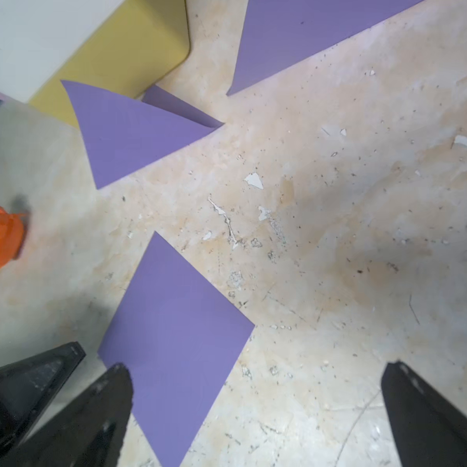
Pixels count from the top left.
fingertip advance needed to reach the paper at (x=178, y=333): 109 mm
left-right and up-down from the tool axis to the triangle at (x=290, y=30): 29 mm to the right, then 125 mm up
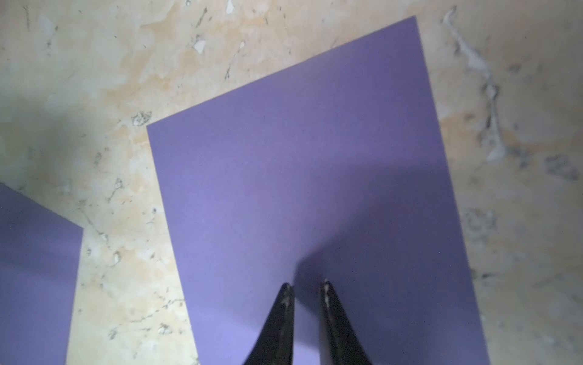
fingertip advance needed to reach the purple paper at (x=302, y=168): 23 mm
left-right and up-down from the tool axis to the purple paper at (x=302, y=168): 0 mm to the right, then 50 mm up
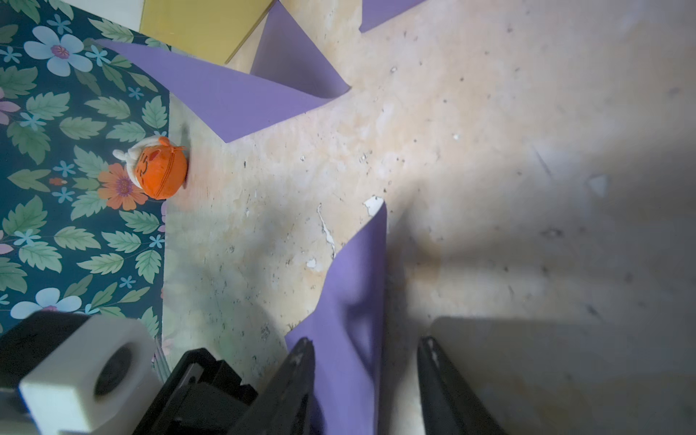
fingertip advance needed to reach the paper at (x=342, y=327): 19 mm
